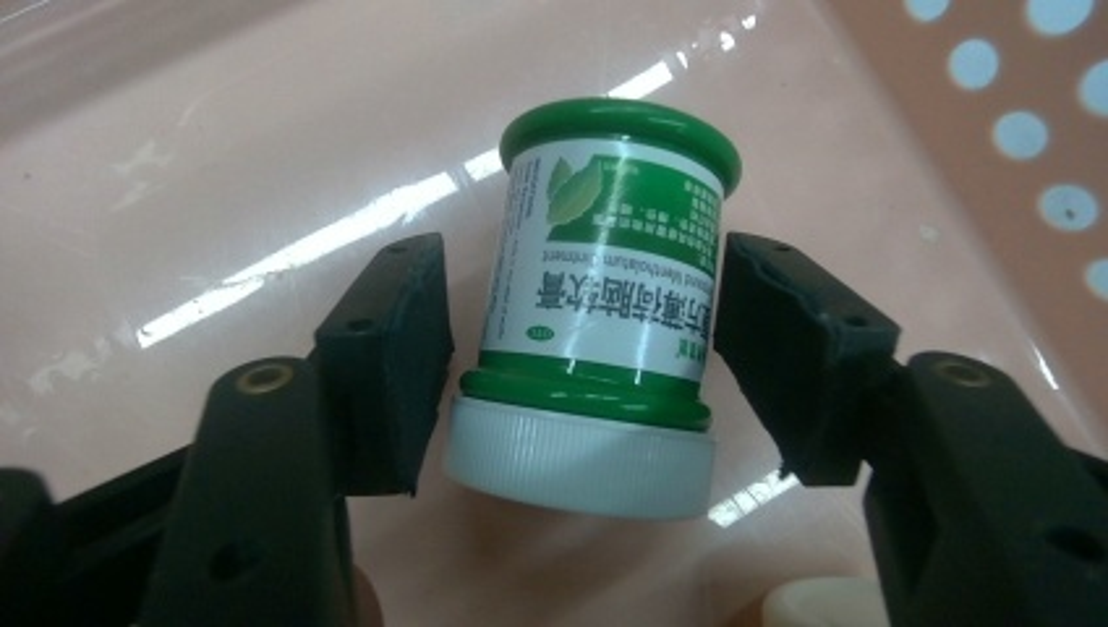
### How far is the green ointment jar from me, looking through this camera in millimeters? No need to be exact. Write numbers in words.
Seventy-two millimetres

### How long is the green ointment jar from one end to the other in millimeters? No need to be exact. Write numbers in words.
Fifty-five millimetres

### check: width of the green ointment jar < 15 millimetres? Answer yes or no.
No

